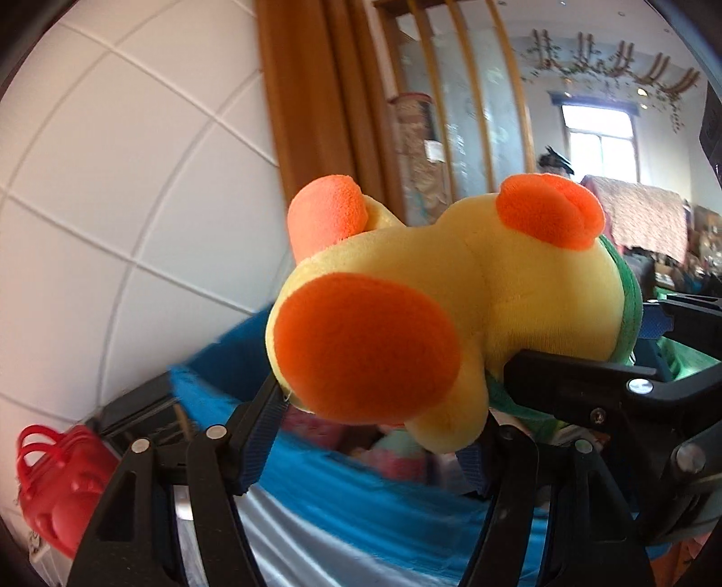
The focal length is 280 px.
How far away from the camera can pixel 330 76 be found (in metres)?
0.607

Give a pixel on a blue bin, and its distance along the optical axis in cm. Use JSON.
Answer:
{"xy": [316, 497], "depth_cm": 17.1}

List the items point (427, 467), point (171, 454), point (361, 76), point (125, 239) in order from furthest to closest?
1. point (361, 76)
2. point (125, 239)
3. point (427, 467)
4. point (171, 454)

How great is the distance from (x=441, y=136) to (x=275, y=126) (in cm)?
85.3

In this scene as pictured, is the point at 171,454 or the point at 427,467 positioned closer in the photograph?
the point at 171,454

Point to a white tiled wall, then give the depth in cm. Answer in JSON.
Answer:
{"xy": [136, 181], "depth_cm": 42.0}

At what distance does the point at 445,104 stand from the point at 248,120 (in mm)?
1016

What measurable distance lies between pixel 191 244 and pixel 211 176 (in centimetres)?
17.9

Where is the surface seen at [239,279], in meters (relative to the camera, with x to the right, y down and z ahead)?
(-0.321, -0.066, 0.692)

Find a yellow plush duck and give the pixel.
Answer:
(451,289)

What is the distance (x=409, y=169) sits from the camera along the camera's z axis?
103.6 cm

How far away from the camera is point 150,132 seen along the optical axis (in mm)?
408

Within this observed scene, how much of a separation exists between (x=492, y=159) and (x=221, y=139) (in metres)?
1.151

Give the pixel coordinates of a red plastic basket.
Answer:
(59, 488)

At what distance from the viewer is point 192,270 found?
0.585m

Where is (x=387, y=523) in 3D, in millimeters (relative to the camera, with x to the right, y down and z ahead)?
(17, 139, 135)

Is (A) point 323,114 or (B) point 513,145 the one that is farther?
(B) point 513,145

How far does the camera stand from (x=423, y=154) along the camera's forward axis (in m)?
1.017

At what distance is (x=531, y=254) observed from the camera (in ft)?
0.237

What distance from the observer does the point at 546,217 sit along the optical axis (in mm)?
69

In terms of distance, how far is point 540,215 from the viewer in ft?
0.229
